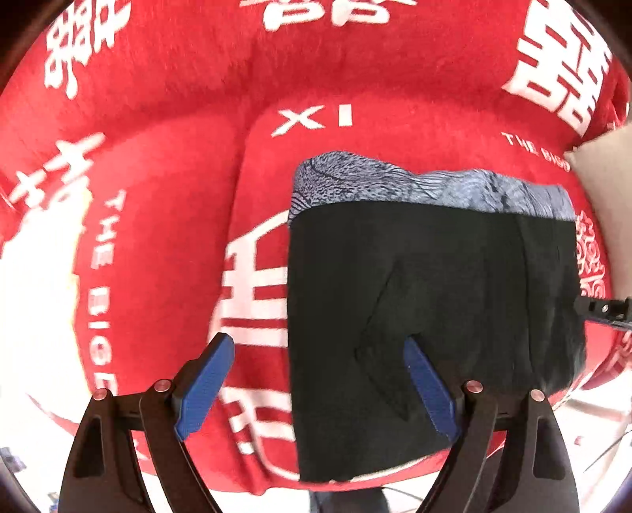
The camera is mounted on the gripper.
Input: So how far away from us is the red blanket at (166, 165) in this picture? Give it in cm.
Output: 24.0 centimeters.
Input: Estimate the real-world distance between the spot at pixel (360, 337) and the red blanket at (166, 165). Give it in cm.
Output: 29.0 centimeters.
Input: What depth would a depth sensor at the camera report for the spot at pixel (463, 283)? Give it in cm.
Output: 12.3 centimeters.
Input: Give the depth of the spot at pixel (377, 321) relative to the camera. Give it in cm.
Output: 11.5 centimeters.
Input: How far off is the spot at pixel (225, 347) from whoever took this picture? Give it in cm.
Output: 10.1 centimeters.
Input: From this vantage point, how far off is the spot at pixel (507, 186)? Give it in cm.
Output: 13.7 centimeters.
